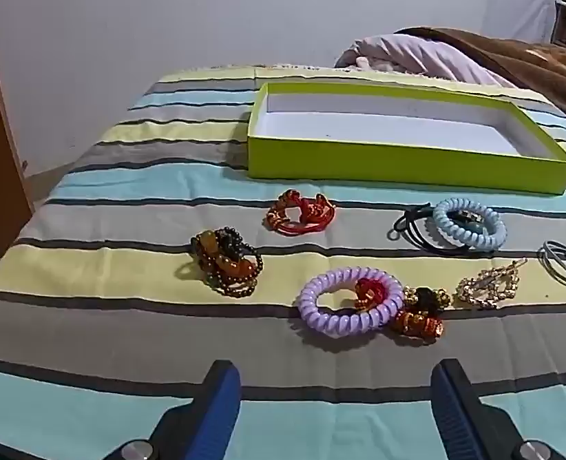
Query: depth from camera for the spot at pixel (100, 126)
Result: roughly 130.7 cm
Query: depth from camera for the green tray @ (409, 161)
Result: roughly 30.9 cm
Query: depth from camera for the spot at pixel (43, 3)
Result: roughly 99.5 cm
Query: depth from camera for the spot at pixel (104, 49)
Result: roughly 117.1 cm
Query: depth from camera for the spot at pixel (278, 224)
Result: roughly 27.4 cm
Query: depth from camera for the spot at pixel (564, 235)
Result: roughly 27.0 cm
